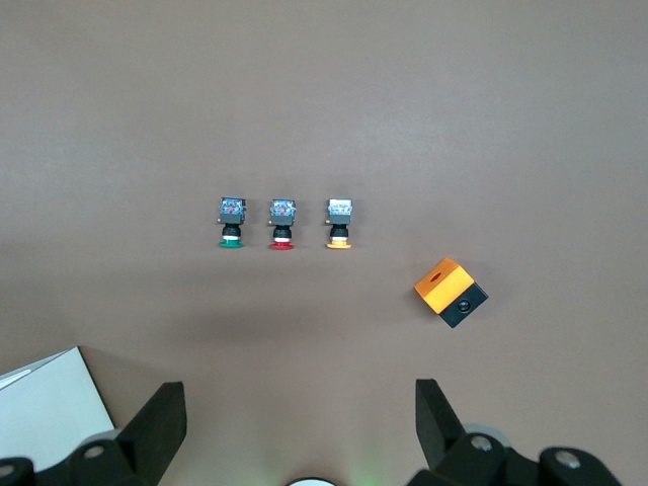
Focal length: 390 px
camera to the spot at x=34, y=362 distance pls

27 inches

Is the spot at x=444, y=35 or the spot at x=384, y=462 the nearer one?

the spot at x=444, y=35

So how far away from us is the spot at x=598, y=290 in this picture?

25 inches

What depth does the camera see the spot at x=280, y=193 at?

25 inches

